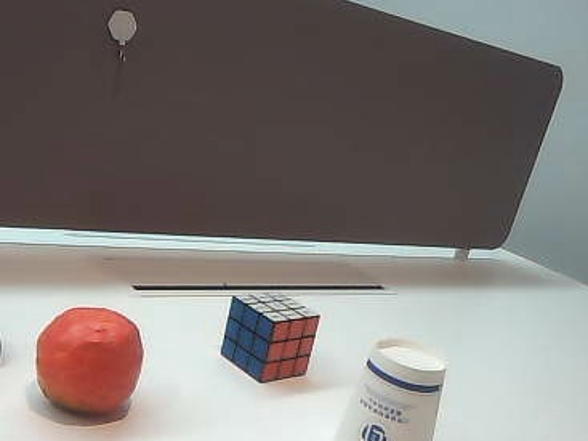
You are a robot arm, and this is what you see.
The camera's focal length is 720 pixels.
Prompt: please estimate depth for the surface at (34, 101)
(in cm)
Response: The range from the camera to the surface at (34, 101) is 74.9 centimetres.

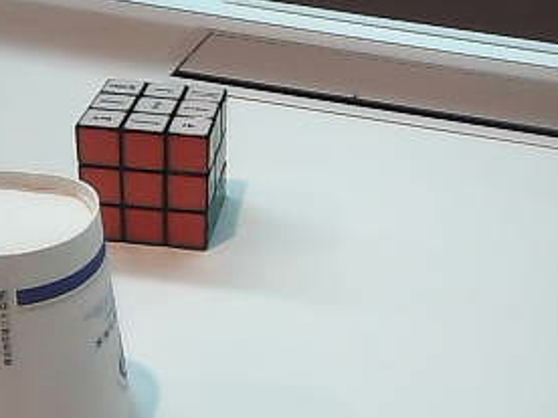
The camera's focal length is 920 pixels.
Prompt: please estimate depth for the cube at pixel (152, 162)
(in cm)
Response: The range from the camera to the cube at pixel (152, 162) is 41.0 centimetres.

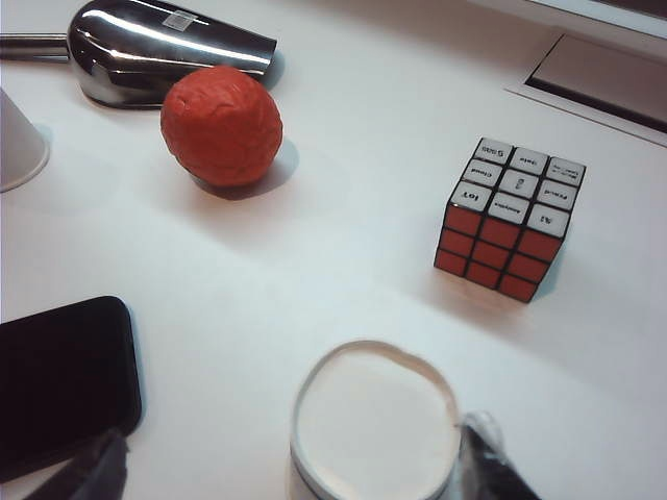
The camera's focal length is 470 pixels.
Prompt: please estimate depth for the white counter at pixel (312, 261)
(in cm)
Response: The range from the camera to the white counter at pixel (312, 261) is 28.9 centimetres.

